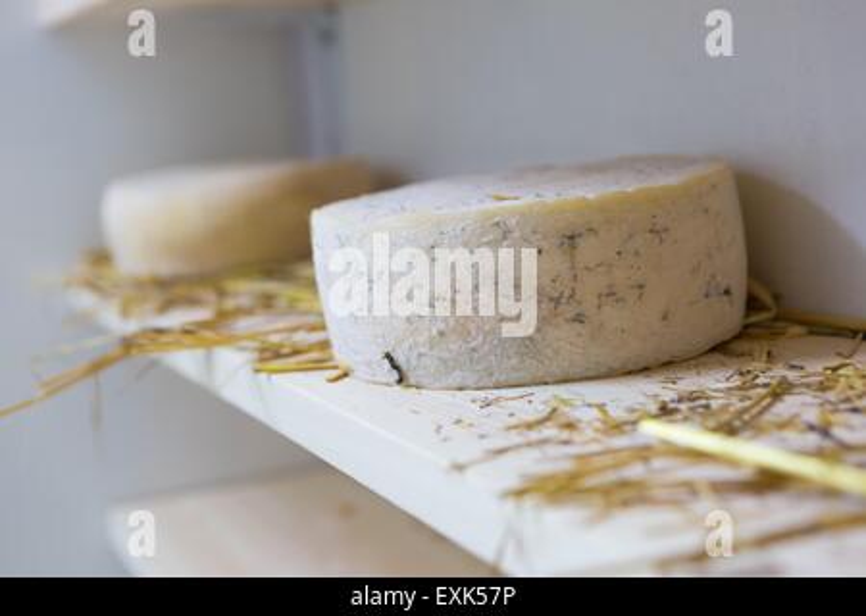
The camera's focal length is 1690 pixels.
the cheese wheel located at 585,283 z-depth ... 30.3 inches
